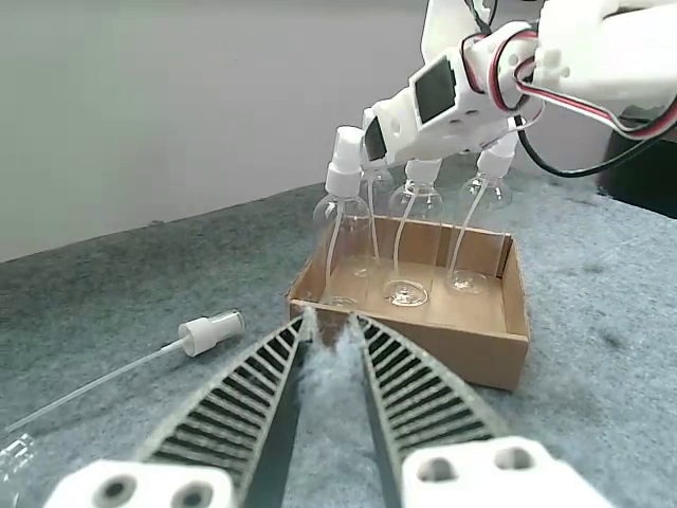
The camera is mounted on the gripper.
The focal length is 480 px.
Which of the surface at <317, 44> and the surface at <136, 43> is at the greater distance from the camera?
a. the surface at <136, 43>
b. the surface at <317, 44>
b.

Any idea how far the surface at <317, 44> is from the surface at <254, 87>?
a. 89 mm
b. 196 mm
a.

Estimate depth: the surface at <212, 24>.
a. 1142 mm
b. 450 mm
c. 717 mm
b.

